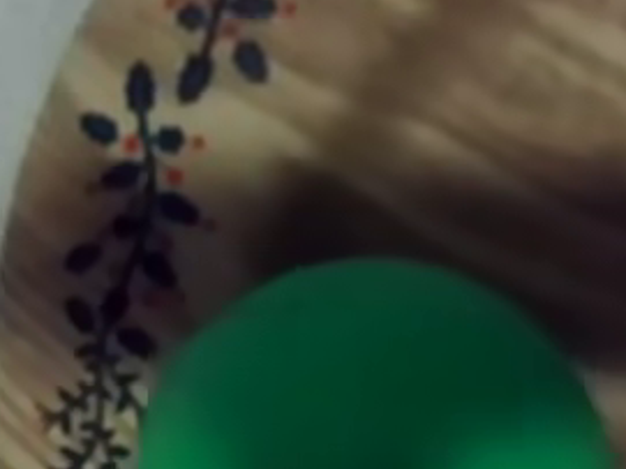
(1) Quick one: depth of the spot at pixel (x=47, y=393)? A rough figure will do.
Solution: Relative to the camera, the spot at pixel (x=47, y=393) sits at a depth of 175 millimeters.
(2) how far away is the spot at pixel (x=488, y=132) from the camera in this shot
A rough figure will do.
Solution: The spot at pixel (x=488, y=132) lies at roughly 151 millimeters from the camera.
(3) How far does the spot at pixel (x=229, y=165) lie from the point of view of this shot? A rough figure will do.
Solution: The z-distance from the camera to the spot at pixel (x=229, y=165) is 162 millimeters.
(4) which is deeper the spot at pixel (x=375, y=10) or the spot at pixel (x=15, y=167)
Solution: Of the spot at pixel (x=375, y=10) and the spot at pixel (x=15, y=167), the one sitting further away is the spot at pixel (x=15, y=167).
(5) The spot at pixel (x=289, y=142) — depth? A rough figure will do.
Solution: Measured from the camera, the spot at pixel (x=289, y=142) is 160 millimeters away.
(6) Depth reading at the spot at pixel (x=132, y=95)? A rough figure will do.
Solution: The spot at pixel (x=132, y=95) sits 164 millimeters from the camera.
